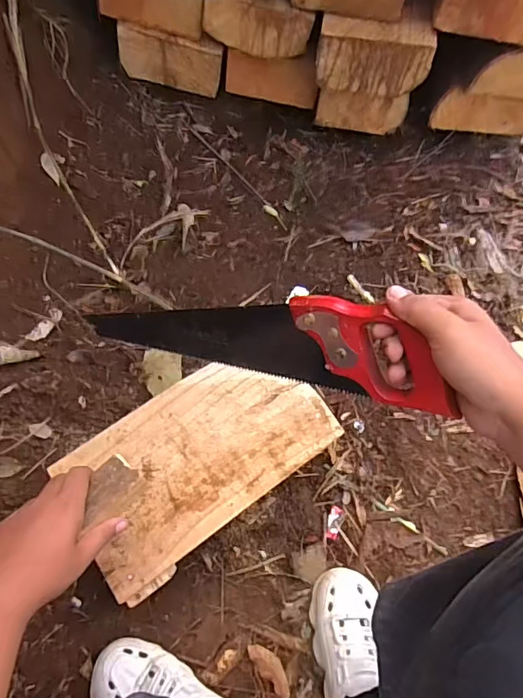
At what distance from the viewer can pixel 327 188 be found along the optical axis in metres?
1.129

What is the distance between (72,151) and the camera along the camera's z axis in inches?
39.79

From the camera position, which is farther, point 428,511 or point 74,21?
point 74,21

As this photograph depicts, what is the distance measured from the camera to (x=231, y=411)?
706 millimetres

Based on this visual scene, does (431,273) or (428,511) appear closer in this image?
(428,511)

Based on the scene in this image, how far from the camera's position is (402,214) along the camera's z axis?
3.486 ft

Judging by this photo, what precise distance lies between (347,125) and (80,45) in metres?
0.612

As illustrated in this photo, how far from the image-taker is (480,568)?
0.429m

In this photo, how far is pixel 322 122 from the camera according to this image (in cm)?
114.1

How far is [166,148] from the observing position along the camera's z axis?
115.5cm

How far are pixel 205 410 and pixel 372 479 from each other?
310 mm

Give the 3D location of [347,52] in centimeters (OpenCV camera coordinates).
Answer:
(16.8, -58.4, 96.5)

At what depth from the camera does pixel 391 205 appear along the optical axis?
1065 mm

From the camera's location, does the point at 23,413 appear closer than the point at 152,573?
No

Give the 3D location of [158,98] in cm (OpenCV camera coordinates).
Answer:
(-25.1, -61.0, 119.4)

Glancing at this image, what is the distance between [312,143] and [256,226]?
0.947 ft

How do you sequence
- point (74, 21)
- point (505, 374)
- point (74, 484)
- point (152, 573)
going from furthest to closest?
point (74, 21) > point (152, 573) > point (74, 484) > point (505, 374)

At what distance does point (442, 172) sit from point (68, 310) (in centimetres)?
90.0

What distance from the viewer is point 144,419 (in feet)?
2.290

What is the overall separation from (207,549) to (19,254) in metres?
0.617

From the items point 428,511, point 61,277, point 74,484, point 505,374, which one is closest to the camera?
point 505,374

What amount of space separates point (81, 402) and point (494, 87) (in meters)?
1.038

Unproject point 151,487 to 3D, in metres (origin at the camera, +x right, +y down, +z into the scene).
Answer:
(-0.148, 0.187, 0.661)
